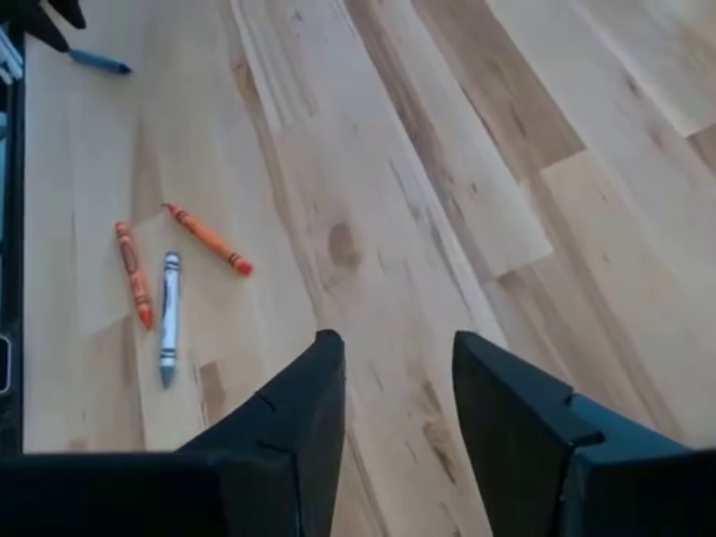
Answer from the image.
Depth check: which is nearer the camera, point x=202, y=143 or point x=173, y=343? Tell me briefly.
I'd say point x=173, y=343.
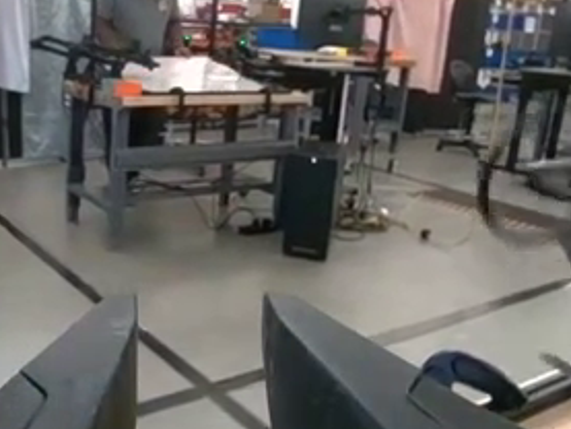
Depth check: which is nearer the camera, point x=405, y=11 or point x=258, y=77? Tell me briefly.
I'd say point x=258, y=77.
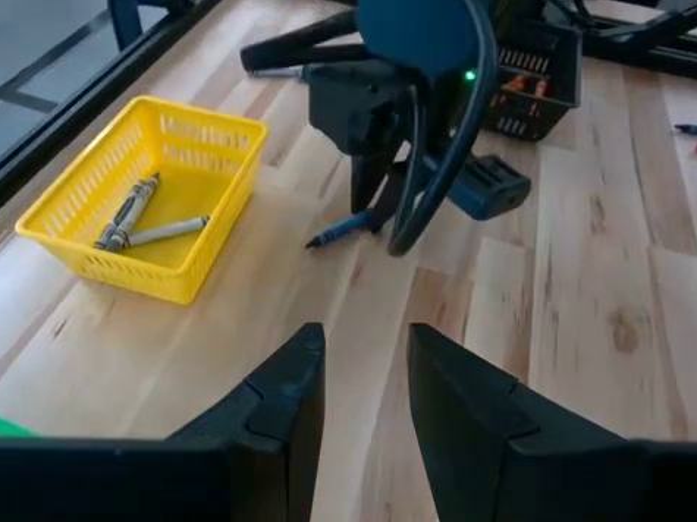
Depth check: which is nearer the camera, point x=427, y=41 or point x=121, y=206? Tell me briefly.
I'd say point x=427, y=41.
